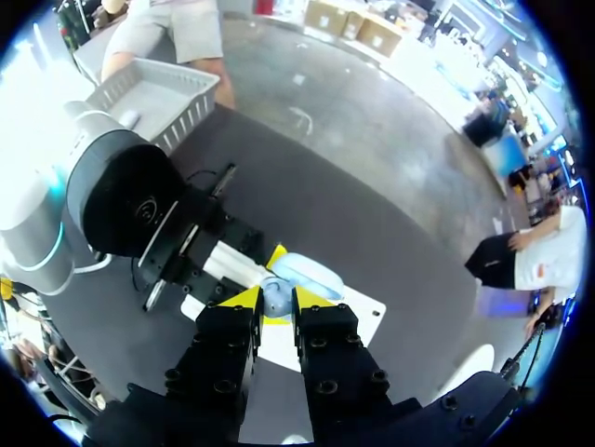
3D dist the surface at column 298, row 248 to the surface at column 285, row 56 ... 2.050 meters.
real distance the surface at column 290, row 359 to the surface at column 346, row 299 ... 0.129 meters.
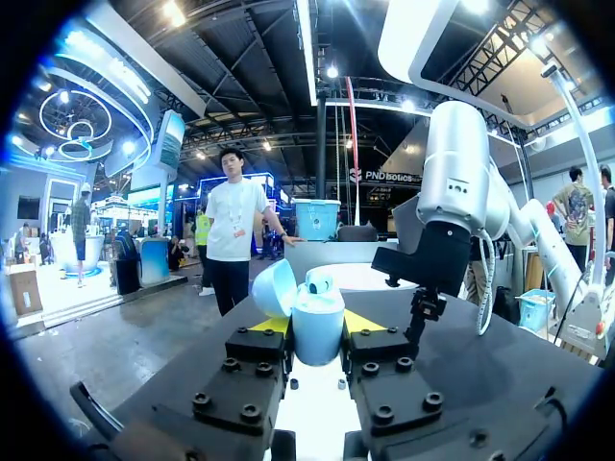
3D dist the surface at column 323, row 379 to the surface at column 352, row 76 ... 3.737 meters.
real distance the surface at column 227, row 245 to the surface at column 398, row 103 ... 3.460 meters.
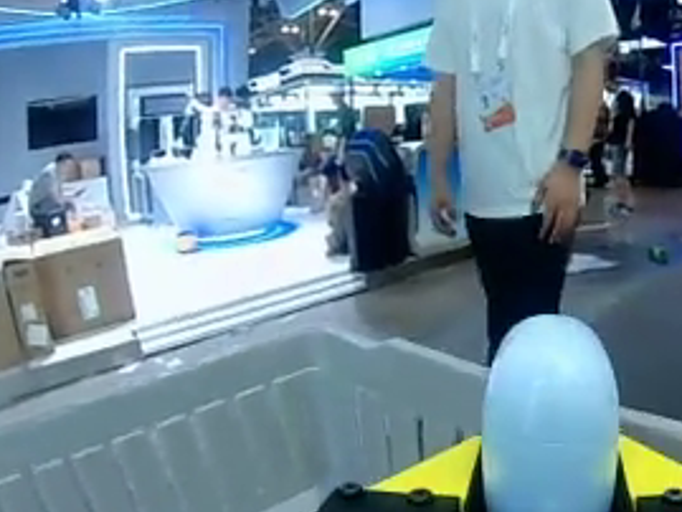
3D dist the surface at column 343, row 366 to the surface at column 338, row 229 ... 3.295 meters.
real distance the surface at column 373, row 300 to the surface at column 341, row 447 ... 2.745 meters.
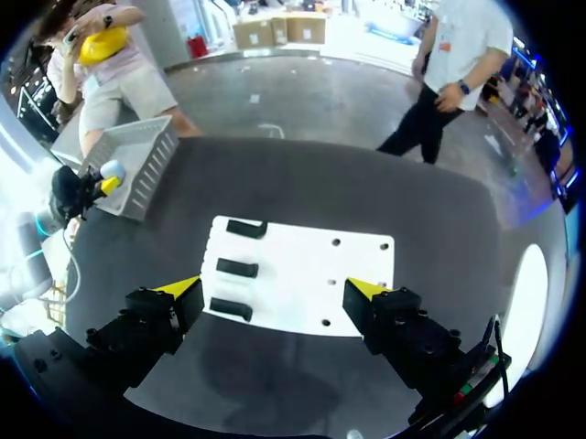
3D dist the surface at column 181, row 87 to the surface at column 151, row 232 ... 2.588 meters.
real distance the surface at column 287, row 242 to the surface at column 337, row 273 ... 0.087 meters.
